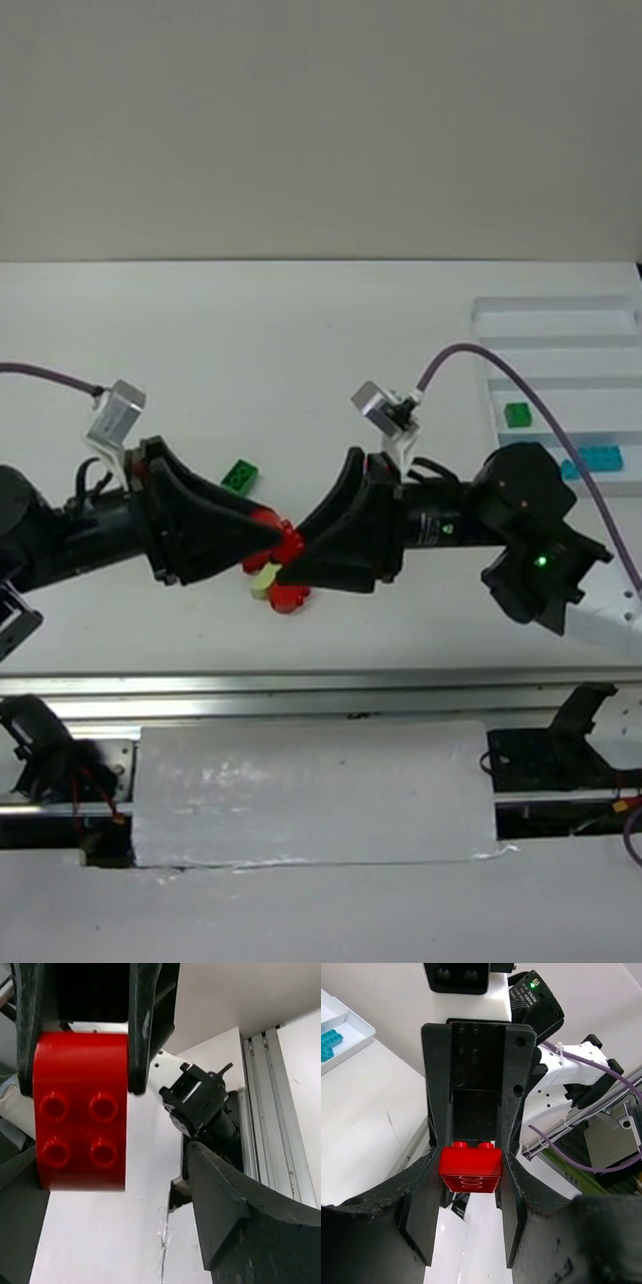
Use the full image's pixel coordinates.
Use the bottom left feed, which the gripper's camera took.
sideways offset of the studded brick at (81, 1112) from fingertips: left by 1.1 cm
